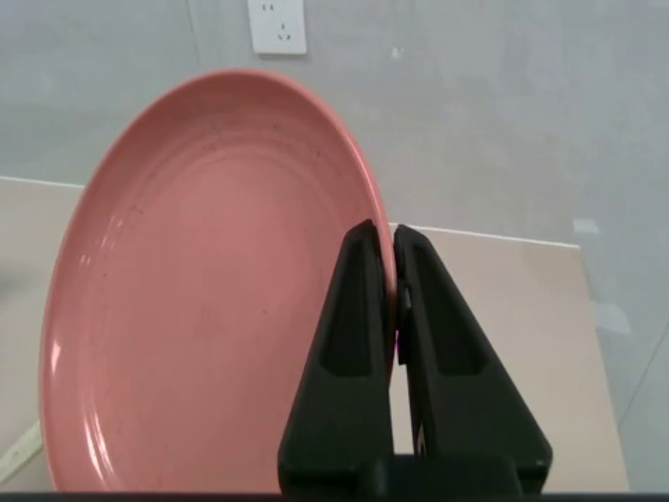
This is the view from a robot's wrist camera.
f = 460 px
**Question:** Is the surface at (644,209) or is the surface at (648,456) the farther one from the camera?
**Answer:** The surface at (648,456)

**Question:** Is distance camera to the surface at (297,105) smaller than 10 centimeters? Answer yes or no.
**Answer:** No

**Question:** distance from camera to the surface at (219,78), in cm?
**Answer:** 16 centimeters

